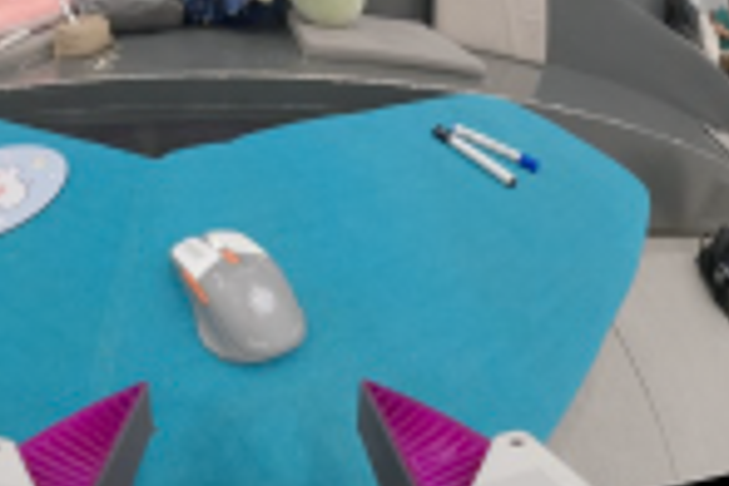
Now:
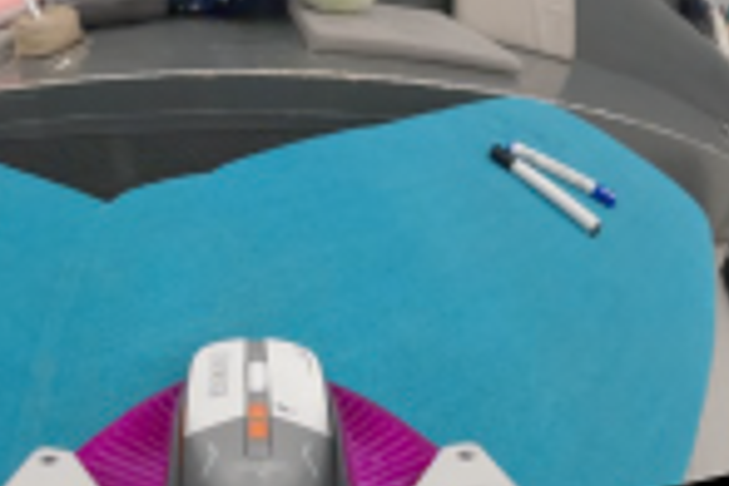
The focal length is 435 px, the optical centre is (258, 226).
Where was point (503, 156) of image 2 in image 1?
[442, 133]
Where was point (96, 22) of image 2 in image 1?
[123, 30]
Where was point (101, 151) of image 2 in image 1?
[134, 136]
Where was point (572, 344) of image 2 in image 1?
[475, 246]
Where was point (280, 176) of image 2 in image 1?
[277, 144]
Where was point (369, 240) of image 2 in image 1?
[334, 181]
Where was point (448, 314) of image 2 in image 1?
[383, 221]
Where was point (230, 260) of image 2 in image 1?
[244, 189]
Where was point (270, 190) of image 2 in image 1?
[270, 153]
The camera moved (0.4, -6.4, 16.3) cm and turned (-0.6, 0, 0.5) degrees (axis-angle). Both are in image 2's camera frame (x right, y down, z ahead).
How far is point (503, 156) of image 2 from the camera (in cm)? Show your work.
In image 1: (442, 133)
Lens distortion: too large to triangulate
Estimated depth ~ 39.3 cm
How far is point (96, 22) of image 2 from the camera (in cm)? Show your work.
In image 1: (123, 30)
Lens distortion: too large to triangulate
Estimated depth ~ 87.1 cm
